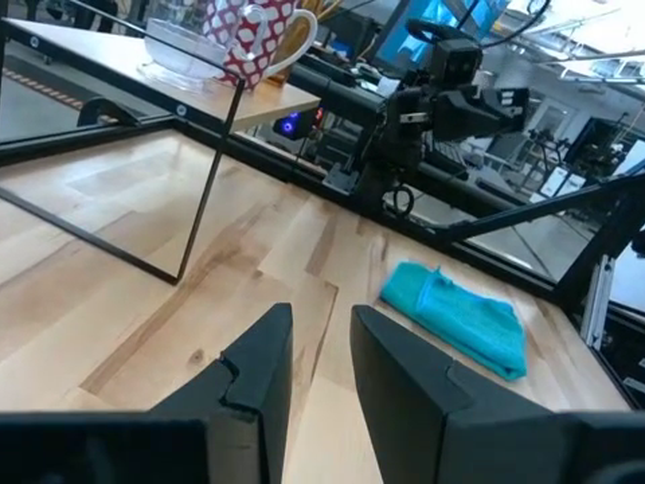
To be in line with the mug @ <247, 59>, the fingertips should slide 4.8 centimetres left.
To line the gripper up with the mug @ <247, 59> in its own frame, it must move 8.4 centimetres up.
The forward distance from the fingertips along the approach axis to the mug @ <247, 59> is 39.4 centimetres.
